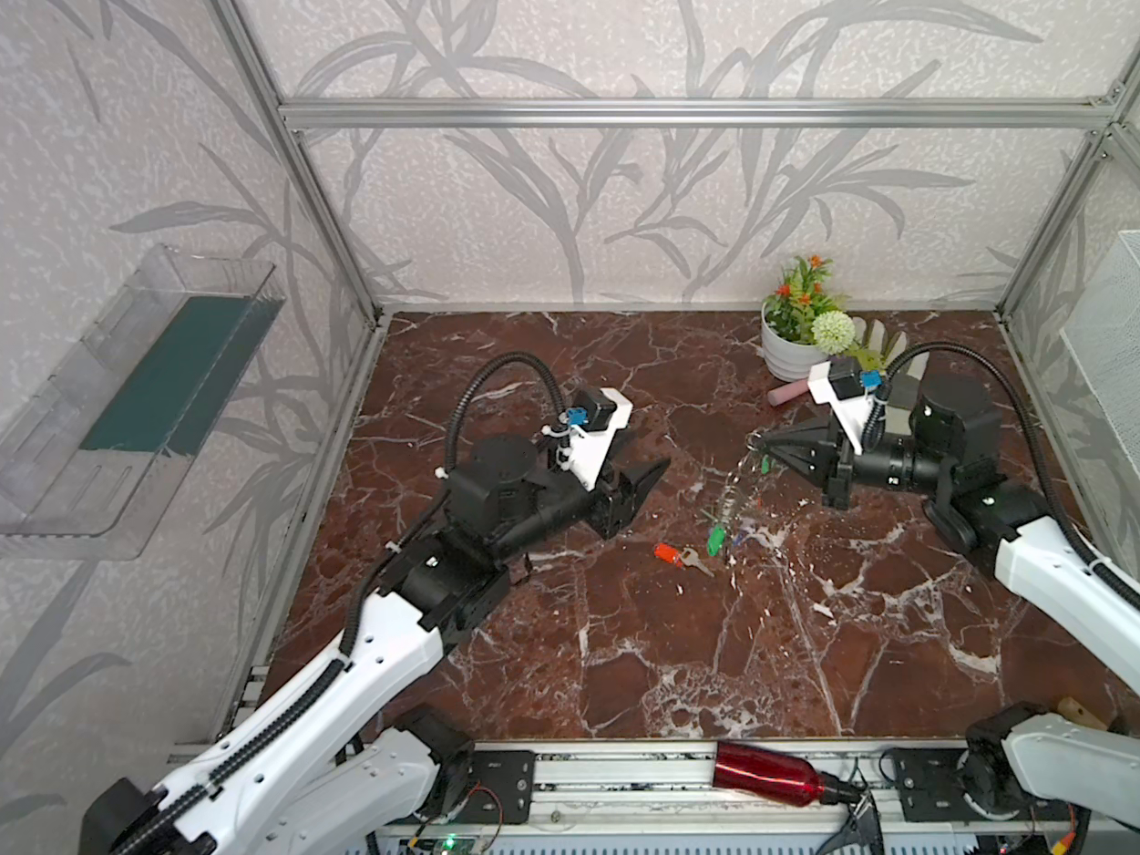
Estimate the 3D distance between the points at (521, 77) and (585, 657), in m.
0.79
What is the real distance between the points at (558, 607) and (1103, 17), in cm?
106.6
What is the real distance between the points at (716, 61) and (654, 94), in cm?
10.0
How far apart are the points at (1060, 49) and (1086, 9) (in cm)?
5.3
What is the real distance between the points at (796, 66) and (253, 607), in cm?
107.3
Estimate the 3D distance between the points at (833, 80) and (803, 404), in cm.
49.4
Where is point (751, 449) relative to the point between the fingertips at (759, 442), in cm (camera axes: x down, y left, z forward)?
0.9, 0.8, 1.0
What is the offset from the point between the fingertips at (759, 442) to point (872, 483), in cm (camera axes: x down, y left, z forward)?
3.5, -10.5, -5.1
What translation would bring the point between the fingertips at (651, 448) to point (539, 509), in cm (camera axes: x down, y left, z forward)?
4.1, 9.9, -10.9
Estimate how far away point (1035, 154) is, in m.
1.05
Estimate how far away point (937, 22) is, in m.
0.90
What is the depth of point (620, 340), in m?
1.19
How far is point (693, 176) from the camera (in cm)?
108.3
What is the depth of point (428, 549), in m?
0.56
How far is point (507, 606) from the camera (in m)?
0.89
